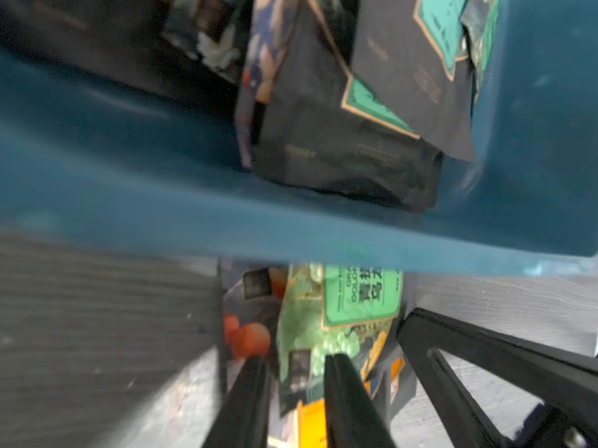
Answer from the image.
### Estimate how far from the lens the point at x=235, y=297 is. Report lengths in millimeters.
105 mm

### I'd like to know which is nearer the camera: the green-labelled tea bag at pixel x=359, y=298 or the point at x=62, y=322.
The point at x=62, y=322

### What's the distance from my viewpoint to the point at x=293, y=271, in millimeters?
106 mm

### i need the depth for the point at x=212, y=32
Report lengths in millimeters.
69 mm

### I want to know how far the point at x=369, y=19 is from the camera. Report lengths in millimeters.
69 mm

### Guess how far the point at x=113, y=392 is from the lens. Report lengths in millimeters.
90 mm

